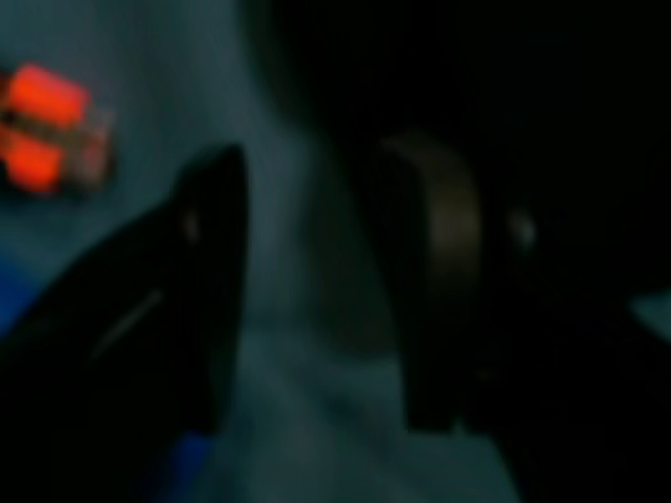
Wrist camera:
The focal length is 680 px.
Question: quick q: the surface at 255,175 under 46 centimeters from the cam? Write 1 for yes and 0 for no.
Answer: 1

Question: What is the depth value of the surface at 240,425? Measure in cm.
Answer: 19.6 centimeters

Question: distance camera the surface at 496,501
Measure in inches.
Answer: 7.1 inches

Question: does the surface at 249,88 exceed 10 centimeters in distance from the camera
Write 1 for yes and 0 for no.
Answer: 1

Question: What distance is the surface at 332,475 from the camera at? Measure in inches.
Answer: 7.5 inches

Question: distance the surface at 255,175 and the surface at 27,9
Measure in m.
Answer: 0.092 meters

